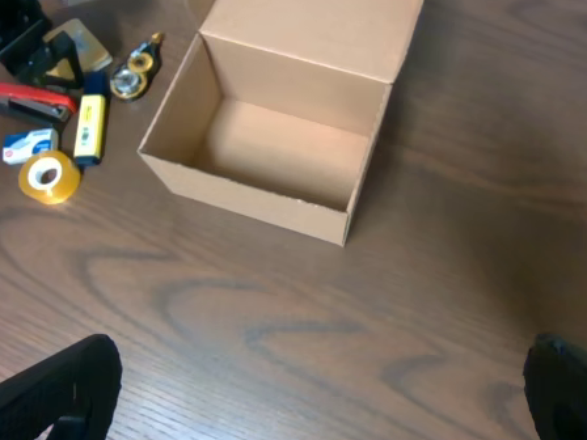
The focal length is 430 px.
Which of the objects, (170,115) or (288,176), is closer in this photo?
(170,115)

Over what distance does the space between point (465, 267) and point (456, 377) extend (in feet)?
0.346

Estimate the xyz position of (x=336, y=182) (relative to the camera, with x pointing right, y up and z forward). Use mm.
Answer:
(47, 40, 456)

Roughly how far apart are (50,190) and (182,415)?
0.266 meters

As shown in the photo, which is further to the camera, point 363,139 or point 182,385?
point 363,139

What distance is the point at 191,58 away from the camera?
400 millimetres

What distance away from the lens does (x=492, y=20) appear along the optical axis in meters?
0.511

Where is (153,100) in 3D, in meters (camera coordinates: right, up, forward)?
(-0.162, 0.140, 0.502)

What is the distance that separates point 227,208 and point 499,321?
29.5 cm

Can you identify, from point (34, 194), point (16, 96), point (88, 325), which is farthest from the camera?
point (16, 96)

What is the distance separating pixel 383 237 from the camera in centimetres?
43.5

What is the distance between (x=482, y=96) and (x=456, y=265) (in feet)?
0.675

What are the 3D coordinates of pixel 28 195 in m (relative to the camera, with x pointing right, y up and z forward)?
(-0.285, 0.026, 0.471)

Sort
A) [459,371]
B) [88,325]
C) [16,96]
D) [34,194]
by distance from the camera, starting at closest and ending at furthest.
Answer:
[459,371]
[88,325]
[34,194]
[16,96]

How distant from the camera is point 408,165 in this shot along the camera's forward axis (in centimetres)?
45.7

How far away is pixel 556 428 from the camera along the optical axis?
8.0 centimetres

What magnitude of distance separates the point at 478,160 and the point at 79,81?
0.460 metres

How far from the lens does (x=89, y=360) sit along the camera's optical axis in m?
0.088

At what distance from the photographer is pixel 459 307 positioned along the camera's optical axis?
40.8 centimetres

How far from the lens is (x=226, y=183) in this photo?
36.6cm

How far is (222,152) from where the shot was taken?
1.558 ft

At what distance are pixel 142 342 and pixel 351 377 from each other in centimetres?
20.3

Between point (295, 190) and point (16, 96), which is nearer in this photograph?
point (295, 190)
